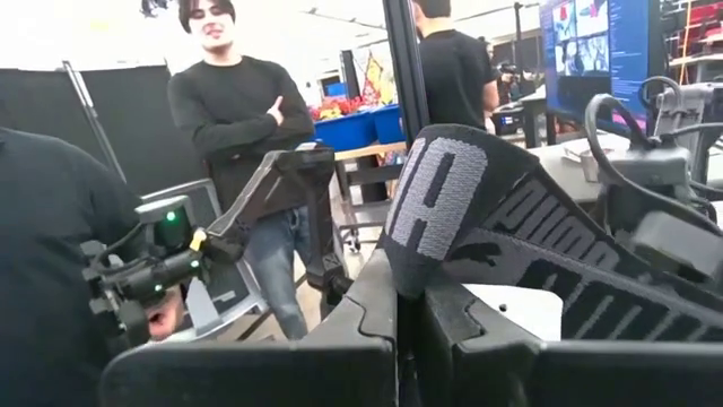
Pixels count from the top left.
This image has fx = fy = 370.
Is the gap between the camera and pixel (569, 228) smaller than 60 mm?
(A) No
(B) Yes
A
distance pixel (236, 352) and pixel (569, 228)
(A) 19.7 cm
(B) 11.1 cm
B
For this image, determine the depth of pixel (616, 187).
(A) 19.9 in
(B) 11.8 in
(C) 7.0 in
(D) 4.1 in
B
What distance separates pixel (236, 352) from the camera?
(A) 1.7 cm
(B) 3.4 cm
B
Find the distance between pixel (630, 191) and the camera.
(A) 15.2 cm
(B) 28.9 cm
B
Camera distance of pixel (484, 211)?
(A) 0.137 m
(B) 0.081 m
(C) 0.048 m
B
